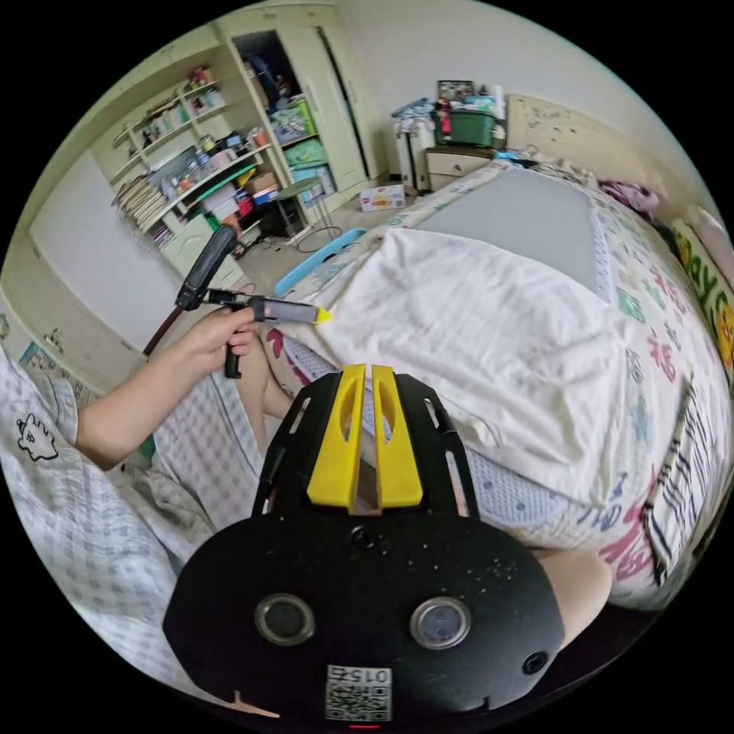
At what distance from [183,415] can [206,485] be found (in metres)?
0.115

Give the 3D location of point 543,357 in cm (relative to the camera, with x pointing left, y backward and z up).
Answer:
(-23.0, -23.2, 2.2)

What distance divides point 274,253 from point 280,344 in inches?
70.26

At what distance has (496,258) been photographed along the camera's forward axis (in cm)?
30.8

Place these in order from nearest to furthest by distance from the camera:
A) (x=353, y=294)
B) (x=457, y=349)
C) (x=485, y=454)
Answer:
(x=485, y=454) < (x=457, y=349) < (x=353, y=294)

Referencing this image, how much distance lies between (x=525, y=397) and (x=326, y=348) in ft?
0.916

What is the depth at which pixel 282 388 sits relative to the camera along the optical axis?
17.83 inches

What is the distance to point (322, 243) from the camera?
4.937ft

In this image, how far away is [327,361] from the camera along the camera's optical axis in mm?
326

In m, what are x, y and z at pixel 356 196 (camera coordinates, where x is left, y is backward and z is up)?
(0.124, -1.600, 1.634)

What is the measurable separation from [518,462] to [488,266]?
0.990 ft

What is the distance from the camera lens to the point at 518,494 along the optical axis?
0.635 ft

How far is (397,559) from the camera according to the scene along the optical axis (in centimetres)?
4.0

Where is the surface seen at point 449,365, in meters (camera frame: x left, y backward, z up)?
(-0.101, -0.264, 0.011)

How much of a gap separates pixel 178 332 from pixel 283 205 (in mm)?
1520

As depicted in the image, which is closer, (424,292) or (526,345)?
(526,345)

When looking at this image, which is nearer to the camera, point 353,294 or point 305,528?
point 305,528

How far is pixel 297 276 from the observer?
90.2cm

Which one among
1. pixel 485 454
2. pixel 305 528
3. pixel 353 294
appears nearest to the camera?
pixel 305 528

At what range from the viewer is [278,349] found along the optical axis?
1.283ft

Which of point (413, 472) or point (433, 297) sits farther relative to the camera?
point (433, 297)

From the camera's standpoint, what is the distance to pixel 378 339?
11.91 inches

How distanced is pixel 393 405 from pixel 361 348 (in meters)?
0.216
